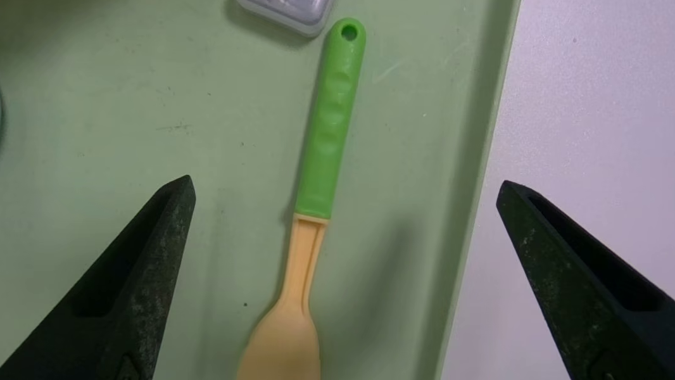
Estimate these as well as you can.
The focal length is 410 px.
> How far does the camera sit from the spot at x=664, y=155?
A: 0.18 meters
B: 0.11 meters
A
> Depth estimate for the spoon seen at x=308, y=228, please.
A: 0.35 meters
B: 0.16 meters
B
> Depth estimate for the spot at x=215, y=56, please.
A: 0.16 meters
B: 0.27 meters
A
